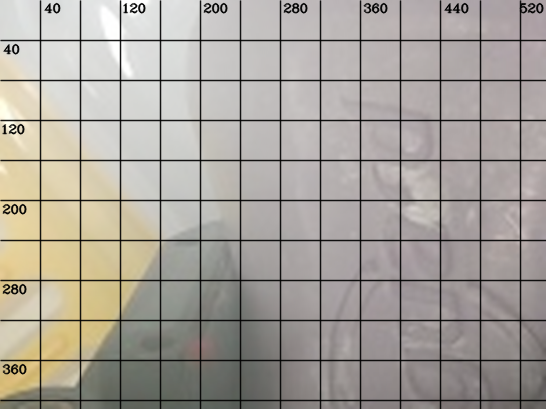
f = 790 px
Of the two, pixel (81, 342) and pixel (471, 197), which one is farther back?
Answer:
pixel (81, 342)
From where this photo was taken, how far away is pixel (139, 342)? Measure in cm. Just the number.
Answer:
7.2
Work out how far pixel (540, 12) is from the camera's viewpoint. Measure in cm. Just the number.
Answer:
7.3
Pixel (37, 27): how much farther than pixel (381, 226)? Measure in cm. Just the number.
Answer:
9.3
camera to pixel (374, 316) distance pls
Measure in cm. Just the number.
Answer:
7.3
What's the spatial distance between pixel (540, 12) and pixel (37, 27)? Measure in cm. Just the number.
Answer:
11.9
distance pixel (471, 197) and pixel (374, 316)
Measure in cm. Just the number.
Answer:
1.4
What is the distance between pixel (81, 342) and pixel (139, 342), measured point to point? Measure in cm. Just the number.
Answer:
9.1
